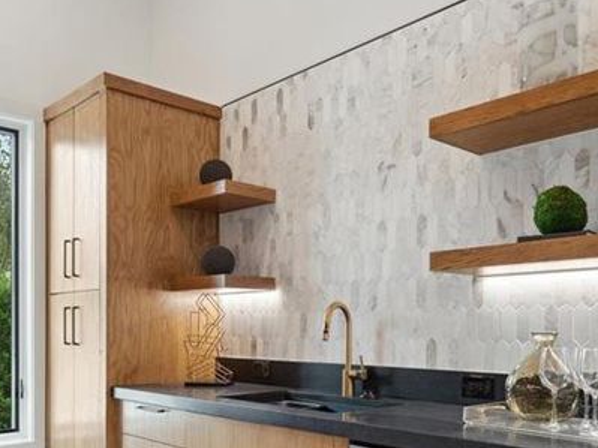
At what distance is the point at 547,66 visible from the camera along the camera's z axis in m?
2.09

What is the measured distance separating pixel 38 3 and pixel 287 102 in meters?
1.62

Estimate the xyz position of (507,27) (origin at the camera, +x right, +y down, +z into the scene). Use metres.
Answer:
(0.75, -0.69, 2.44)

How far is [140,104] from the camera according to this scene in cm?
330

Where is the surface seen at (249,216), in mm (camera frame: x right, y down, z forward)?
(-259, -27, 3360)

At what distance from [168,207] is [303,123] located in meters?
0.82

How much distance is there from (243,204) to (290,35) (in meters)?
0.86

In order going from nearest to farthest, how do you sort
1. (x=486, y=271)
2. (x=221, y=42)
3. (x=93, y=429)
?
(x=486, y=271) < (x=93, y=429) < (x=221, y=42)

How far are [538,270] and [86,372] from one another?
7.25 feet

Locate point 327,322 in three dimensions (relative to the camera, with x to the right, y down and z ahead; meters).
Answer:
(0.11, 0.41, 2.57)

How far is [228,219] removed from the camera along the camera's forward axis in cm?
349

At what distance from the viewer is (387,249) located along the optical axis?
269 centimetres

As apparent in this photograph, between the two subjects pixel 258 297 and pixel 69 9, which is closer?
pixel 258 297

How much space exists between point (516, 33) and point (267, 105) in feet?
4.41

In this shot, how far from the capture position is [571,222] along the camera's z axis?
6.43 ft

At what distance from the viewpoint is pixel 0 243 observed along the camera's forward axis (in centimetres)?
351

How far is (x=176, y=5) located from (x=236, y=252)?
66.1 inches

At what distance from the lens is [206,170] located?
11.0 feet

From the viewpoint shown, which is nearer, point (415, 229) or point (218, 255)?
point (415, 229)

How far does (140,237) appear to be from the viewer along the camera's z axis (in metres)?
3.20

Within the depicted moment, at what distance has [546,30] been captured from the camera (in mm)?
2112

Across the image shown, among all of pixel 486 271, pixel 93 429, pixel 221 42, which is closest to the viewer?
pixel 486 271

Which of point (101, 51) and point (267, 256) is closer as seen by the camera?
point (267, 256)
